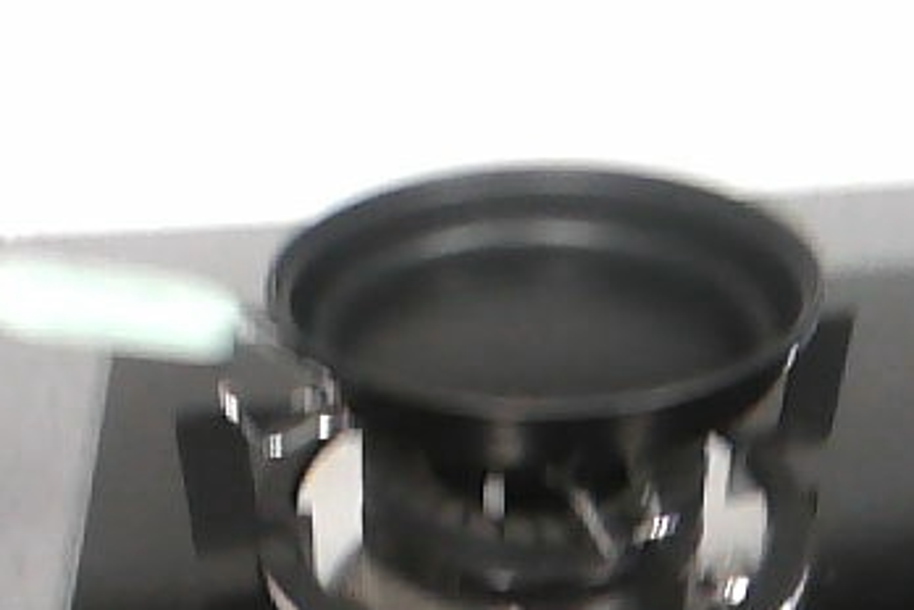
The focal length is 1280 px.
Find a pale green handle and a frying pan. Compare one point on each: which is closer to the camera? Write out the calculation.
Pale green handle: pixel (40, 298), depth ≈ 31.9 cm
Frying pan: pixel (513, 319), depth ≈ 42.2 cm
Depths: 31.9 < 42.2
Closer: pale green handle
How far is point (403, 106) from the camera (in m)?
0.619
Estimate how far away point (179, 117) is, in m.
0.609
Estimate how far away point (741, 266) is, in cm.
41.4
